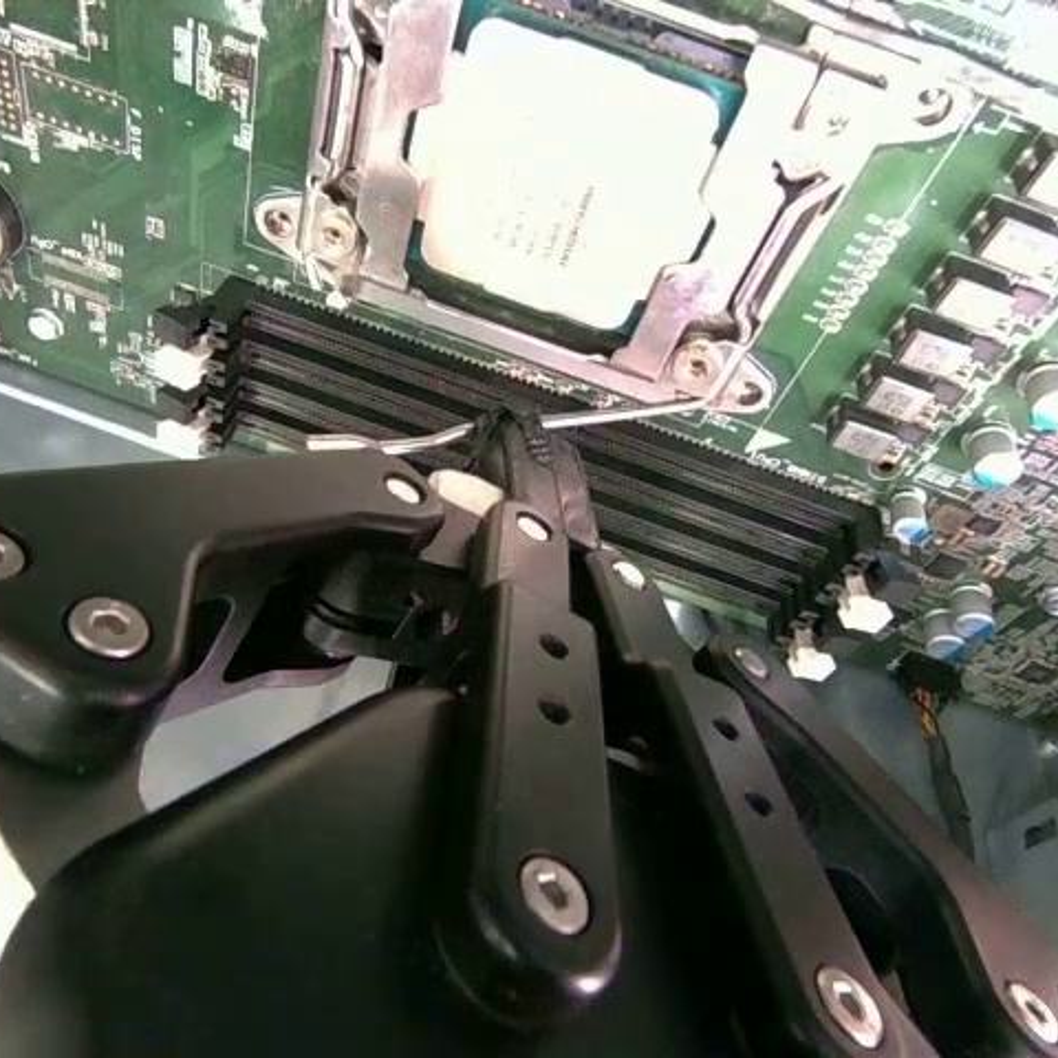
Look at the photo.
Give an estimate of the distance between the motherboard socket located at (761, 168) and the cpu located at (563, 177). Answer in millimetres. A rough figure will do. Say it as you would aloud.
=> thirty millimetres
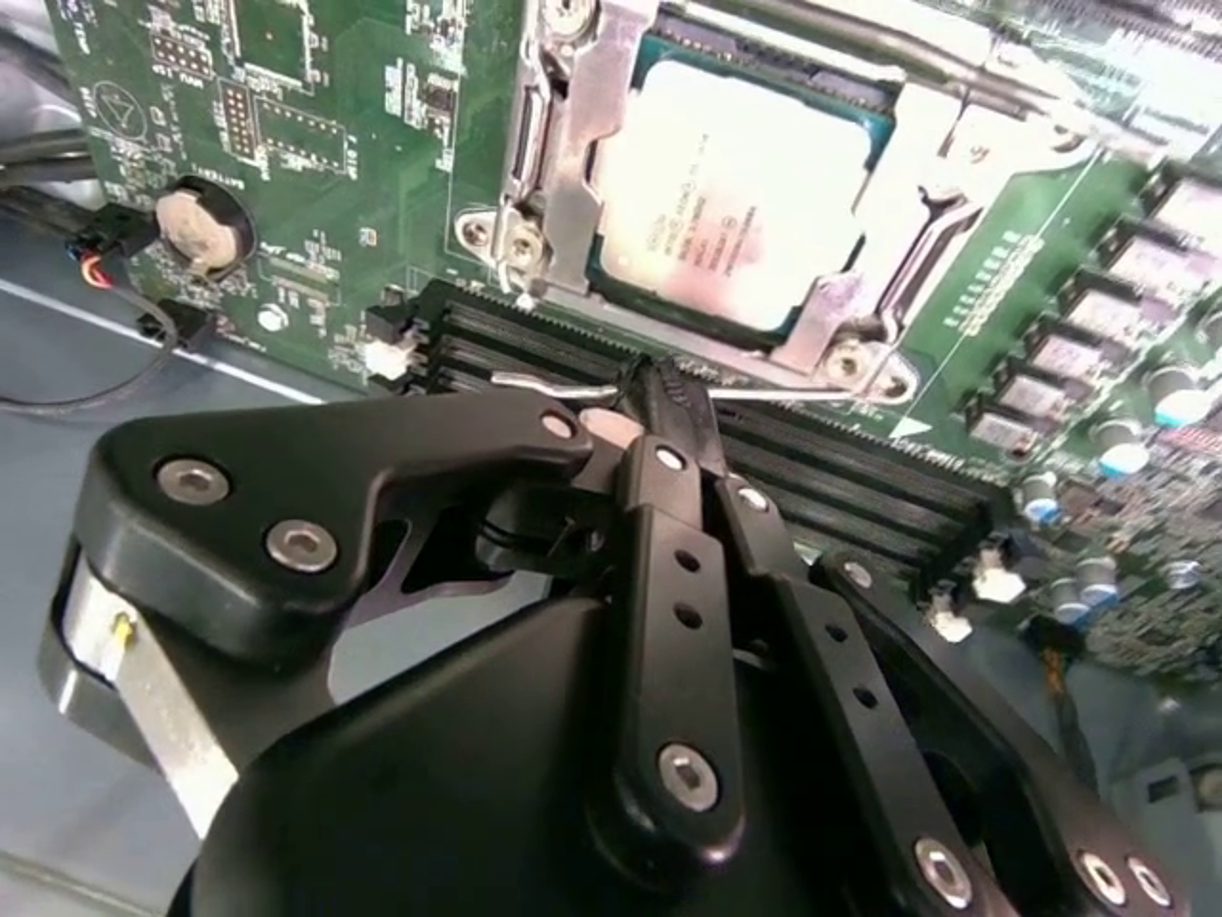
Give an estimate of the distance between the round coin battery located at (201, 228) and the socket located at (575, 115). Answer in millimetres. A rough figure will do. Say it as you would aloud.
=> one hundred millimetres
